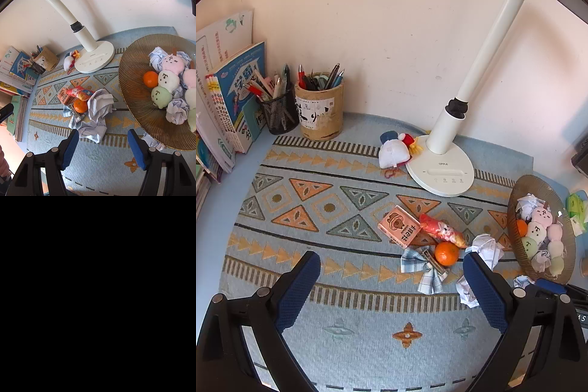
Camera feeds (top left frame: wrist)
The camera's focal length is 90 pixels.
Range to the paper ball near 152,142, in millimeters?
approx. 126 mm
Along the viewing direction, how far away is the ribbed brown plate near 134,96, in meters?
approx. 0.175 m
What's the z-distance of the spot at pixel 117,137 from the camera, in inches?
approx. 7.6 in
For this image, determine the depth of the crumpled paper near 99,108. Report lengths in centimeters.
approx. 17.7 cm
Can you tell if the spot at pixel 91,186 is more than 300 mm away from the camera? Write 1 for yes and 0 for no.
0
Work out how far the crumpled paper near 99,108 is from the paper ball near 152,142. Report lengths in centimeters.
approx. 11.6 cm
